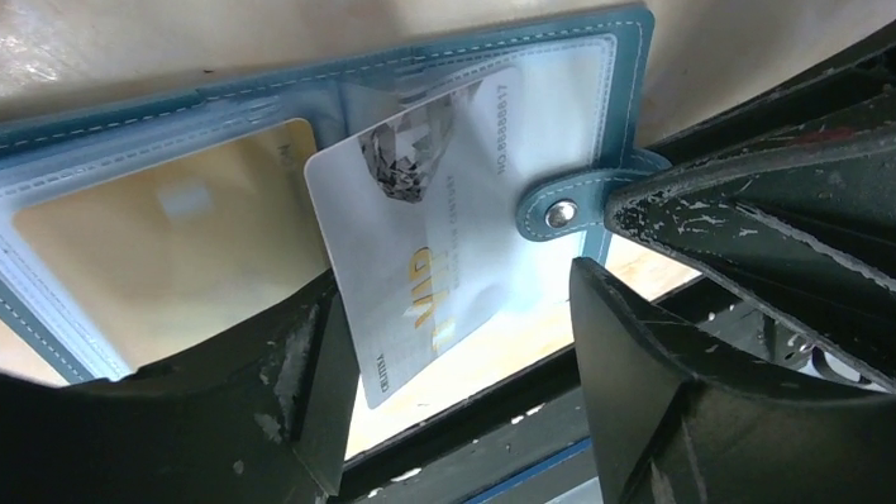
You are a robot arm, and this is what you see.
Question: To pass between the orange-yellow card at (174,239) and the whitish card at (427,214) without going around either, which side of the orange-yellow card at (174,239) should the fingers skim past, left or right?
Answer: right

Question: Because of the teal-blue card holder at (629,37), which side of the frame is the safe lane, left or right?
Answer: left

Question: If the gripper were directly over the whitish card at (427,214) but should be over the orange-yellow card at (174,239), which way should it shift to correct the error, right or left?
Answer: left

Question: Which way, left or right, should the teal-blue card holder at (629,37) be pushed, as seen from the camera, to bring it to the middle of the picture?
Answer: left

